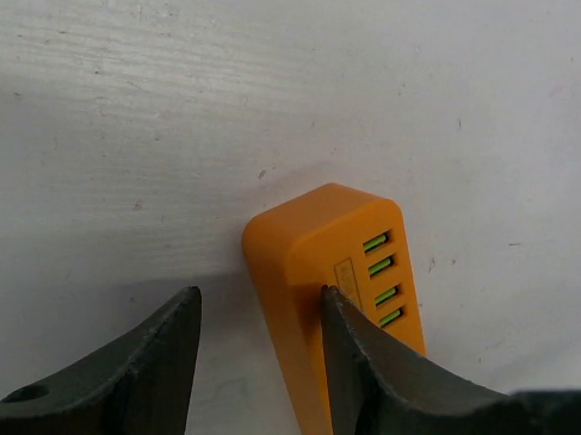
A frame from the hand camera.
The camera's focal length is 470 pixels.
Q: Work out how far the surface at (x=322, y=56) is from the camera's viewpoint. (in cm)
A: That's 16.7 centimeters.
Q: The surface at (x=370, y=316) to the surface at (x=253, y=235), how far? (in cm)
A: Best guess: 5.0 centimeters.
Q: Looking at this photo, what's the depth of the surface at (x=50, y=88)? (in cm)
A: It's about 12.6 centimeters away.
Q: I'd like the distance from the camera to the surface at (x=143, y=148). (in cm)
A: Looks like 14.1 centimeters.
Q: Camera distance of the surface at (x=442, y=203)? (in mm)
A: Estimated at 213 millimeters.
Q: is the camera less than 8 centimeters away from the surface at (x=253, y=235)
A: no
